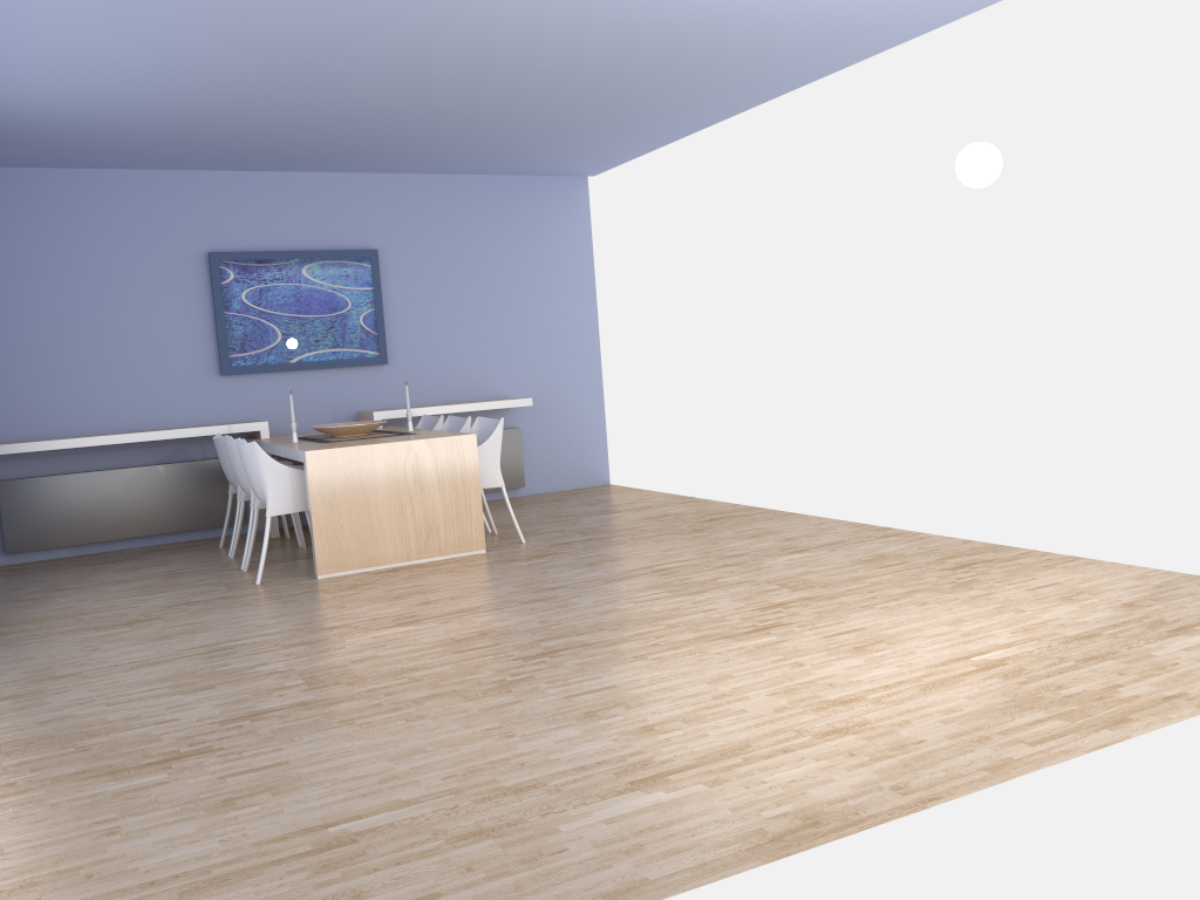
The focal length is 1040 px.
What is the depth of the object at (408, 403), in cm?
698.4
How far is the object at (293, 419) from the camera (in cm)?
664.6
